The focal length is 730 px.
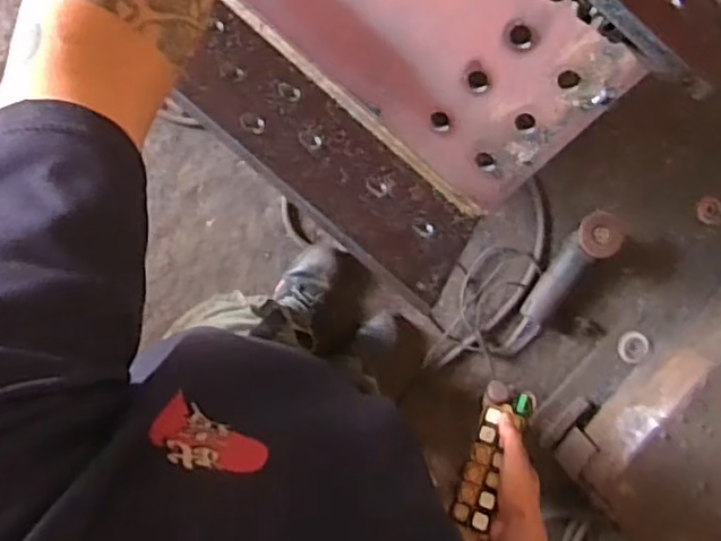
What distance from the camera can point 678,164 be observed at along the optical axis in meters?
1.632

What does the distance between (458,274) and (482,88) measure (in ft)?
2.517

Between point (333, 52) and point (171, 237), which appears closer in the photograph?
point (333, 52)

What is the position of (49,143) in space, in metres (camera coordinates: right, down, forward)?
(-0.125, -0.052, 0.296)

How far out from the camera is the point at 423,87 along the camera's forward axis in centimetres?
87.2

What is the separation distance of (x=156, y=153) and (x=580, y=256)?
0.924 metres

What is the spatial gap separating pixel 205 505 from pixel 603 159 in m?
1.613

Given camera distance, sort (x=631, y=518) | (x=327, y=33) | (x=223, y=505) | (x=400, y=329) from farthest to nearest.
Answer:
1. (x=400, y=329)
2. (x=631, y=518)
3. (x=327, y=33)
4. (x=223, y=505)

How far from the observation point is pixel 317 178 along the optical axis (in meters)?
0.821

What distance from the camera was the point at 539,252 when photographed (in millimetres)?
1519

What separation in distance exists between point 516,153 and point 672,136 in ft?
3.166

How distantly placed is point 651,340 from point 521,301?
29.9 centimetres

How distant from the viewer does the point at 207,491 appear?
26.1cm

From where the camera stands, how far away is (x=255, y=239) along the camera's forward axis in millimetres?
1505

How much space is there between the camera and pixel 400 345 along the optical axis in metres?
1.546

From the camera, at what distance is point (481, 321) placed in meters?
1.549

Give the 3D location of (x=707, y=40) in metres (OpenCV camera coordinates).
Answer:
(0.789, -0.523, 1.613)

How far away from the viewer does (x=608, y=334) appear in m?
1.518

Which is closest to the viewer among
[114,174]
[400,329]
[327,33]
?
[114,174]

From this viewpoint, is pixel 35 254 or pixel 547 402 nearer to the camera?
pixel 35 254

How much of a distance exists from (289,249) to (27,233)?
128.0 centimetres

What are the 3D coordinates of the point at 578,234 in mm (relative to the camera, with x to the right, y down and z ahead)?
(443, -74, 1468)

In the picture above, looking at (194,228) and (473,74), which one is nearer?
(473,74)
